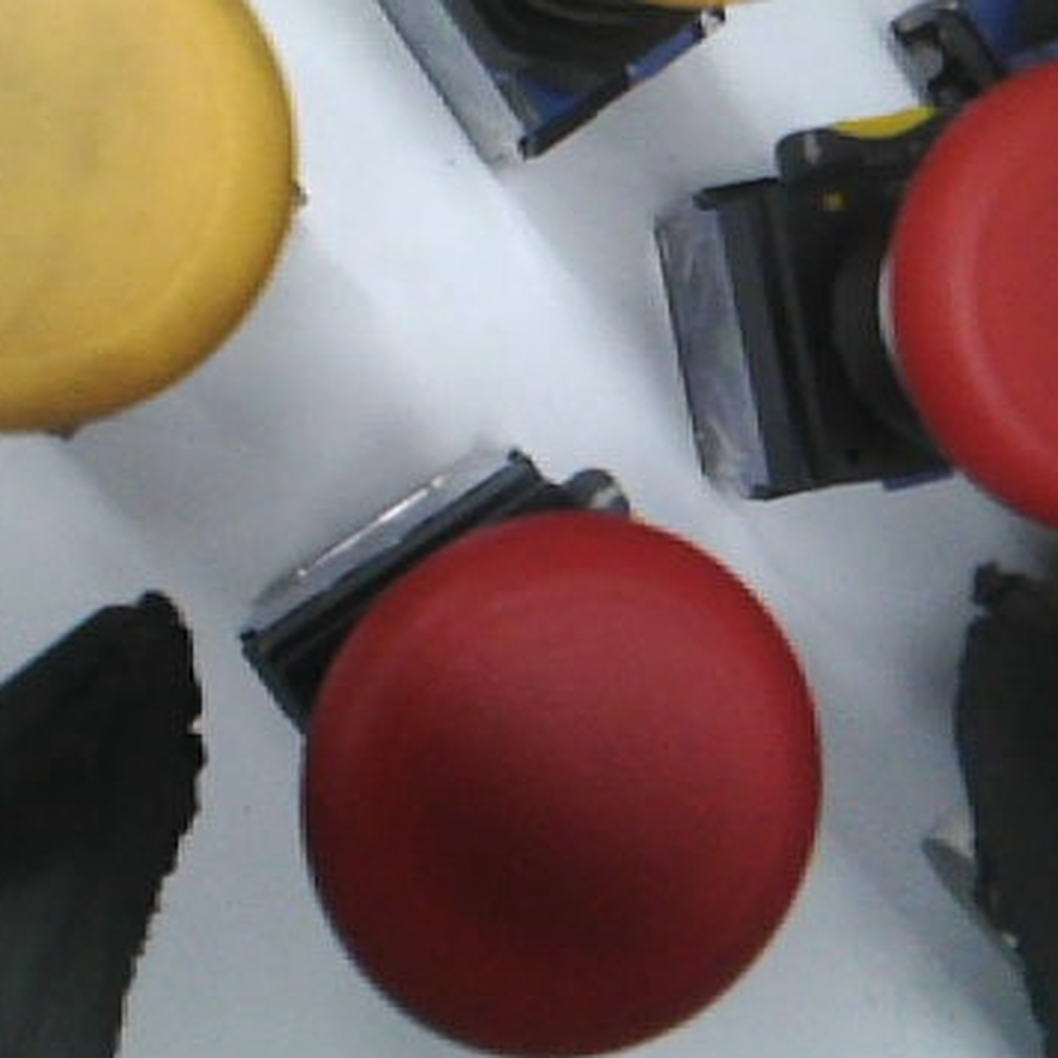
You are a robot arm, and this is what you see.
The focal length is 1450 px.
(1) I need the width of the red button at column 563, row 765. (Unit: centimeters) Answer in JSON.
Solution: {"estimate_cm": 3.8}
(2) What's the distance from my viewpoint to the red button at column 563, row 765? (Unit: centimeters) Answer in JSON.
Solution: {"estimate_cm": 10.4}
